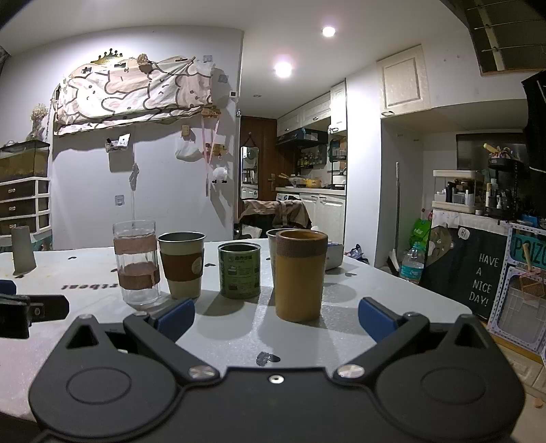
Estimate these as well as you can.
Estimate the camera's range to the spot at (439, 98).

108.6cm

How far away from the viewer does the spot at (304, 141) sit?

305.4cm

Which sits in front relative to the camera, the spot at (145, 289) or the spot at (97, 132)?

the spot at (145, 289)

